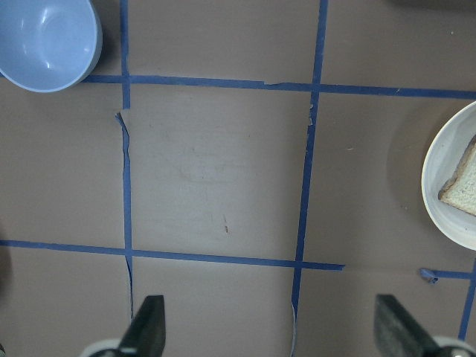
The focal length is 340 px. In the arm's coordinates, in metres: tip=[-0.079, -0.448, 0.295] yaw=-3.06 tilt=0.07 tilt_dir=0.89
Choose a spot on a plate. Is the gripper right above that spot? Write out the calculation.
Plate: pixel (457, 223)
Where the gripper would land: (262, 185)
Offset right in the image ≈ 0.251 m
Offset up in the image ≈ -0.054 m
Image right, in the arm's axes = (cos(yaw), sin(yaw)) = (cos(-3.06), sin(-3.06)) = (-0.997, -0.082)
Image up, in the arm's axes = (-sin(yaw), cos(yaw)) = (0.082, -0.997)
Move = offset right · image right + offset up · image up = 0.251 · (-0.997, -0.082) + (-0.054) · (0.082, -0.997) = (-0.255, 0.033) m
Goal = tip + move = (-0.079, -0.448) + (-0.255, 0.033) = (-0.334, -0.415) m
Distance to move = √((-0.255)² + 0.033²) = 0.257 m
Lined up (within 0.02 m)? 0.257 ≥ 0.02, so no
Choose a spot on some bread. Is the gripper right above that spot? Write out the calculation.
Bread: pixel (458, 191)
Where the gripper would land: (262, 185)
Offset right in the image ≈ 0.243 m
Offset up in the image ≈ -0.009 m
Image right, in the arm's axes = (cos(yaw), sin(yaw)) = (cos(-3.06), sin(-3.06)) = (-0.997, -0.082)
Image up, in the arm's axes = (-sin(yaw), cos(yaw)) = (0.082, -0.997)
Move = offset right · image right + offset up · image up = 0.243 · (-0.997, -0.082) + (-0.009) · (0.082, -0.997) = (-0.243, -0.011) m
Goal = tip + move = (-0.079, -0.448) + (-0.243, -0.011) = (-0.322, -0.459) m
Distance to move = √((-0.243)² + (-0.011)²) = 0.243 m
Lined up (within 0.02 m)? 0.243 ≥ 0.02, so no
